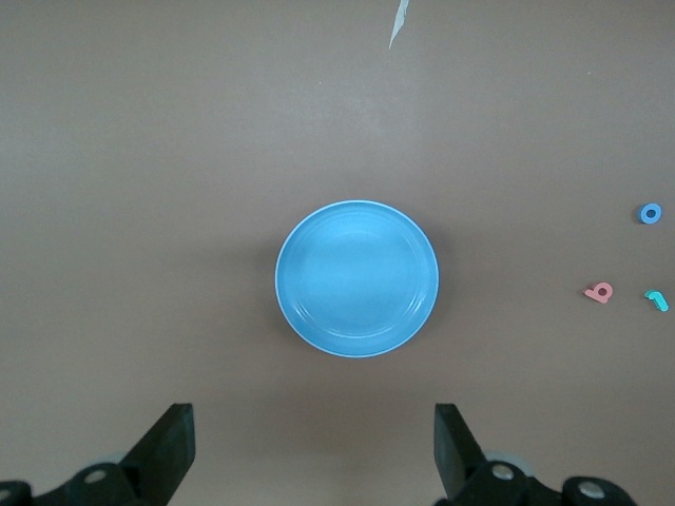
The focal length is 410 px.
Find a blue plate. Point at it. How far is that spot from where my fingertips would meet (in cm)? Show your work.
Where the fingertips would meet: at (315, 412), depth ≈ 16.4 cm
Blue plate: at (357, 268), depth ≈ 51.1 cm
Ahead = object depth - fingertip depth = 51.1 - 16.4 = 34.7 cm
Right of the fingertips ≈ 3.1 cm
Down from the fingertips ≈ -4.9 cm
Straight-line distance = √(ahead² + right² + down²) = √(34.7² + 3.1² + (-4.9)²) = 35.2 cm
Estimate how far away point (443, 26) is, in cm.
45.6
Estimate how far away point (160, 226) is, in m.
0.507
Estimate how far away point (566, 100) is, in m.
0.472
